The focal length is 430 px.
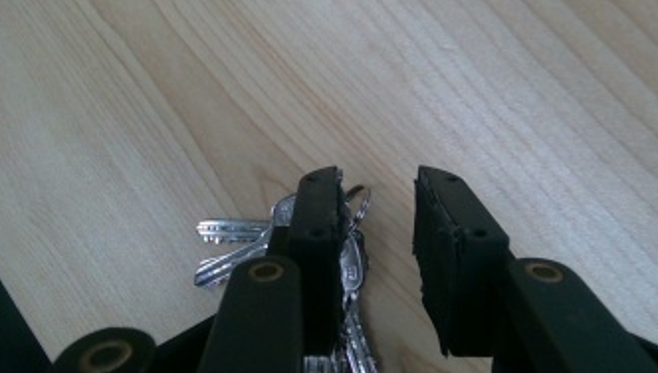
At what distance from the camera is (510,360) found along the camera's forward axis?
2.71 inches

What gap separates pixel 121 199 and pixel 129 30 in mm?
62

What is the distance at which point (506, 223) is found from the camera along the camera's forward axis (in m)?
0.131

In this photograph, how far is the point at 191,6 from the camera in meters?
0.154

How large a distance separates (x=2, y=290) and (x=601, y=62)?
0.220 metres

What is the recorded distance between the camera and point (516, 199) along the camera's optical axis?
0.131m

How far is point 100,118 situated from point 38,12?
5.1 cm

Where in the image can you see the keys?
[234,258]

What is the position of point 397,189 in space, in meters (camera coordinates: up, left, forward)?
(-0.001, -0.022, 0.137)

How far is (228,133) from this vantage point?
148 mm

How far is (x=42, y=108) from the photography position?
162 millimetres

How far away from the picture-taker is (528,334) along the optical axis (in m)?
0.060

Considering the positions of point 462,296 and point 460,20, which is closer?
point 462,296

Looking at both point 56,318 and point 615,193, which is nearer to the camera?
point 615,193

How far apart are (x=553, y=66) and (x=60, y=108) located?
172 mm

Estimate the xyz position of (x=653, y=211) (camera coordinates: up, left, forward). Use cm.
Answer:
(-0.7, -9.6, 12.4)

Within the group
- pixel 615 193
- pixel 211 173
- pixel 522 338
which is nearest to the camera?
pixel 522 338

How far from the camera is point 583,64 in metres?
0.130
